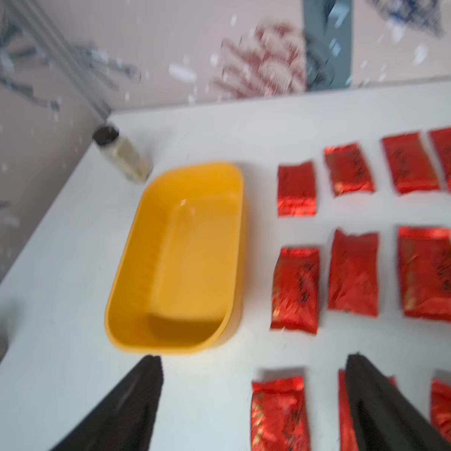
What do the fingertips have to move, sideways, up/down and forward/back, to reach the tea bag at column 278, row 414 (metres)? No need to be exact. Should be 0.03 metres right, 0.18 metres down and 0.08 metres forward.
In which direction and by how much should the end effector translate sideways to align with the yellow storage box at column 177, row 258 (metres)? No need to be exact. Close to 0.11 metres left.
